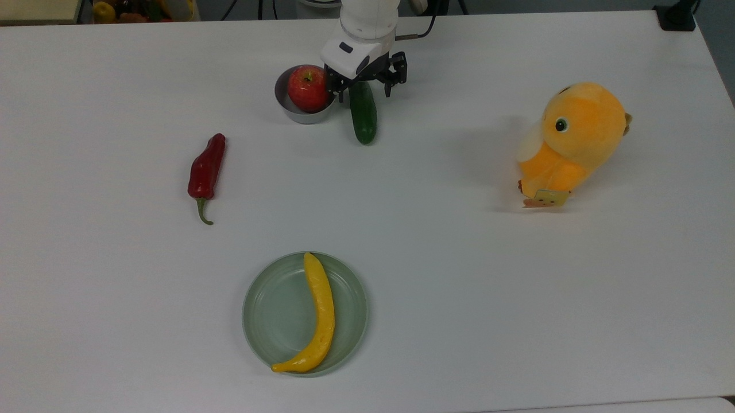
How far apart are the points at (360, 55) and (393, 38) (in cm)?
6.6
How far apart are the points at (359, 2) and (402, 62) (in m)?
0.204
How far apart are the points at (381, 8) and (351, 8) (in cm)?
4.4
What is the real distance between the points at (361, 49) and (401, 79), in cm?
17.7
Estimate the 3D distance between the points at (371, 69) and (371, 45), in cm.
8.0
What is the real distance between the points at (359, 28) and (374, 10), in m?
0.049
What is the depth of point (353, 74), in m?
0.772
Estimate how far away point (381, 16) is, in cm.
72.1
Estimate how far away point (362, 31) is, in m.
0.750
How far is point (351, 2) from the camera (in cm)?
70.3
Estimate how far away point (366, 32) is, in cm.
75.0
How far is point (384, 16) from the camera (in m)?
0.724
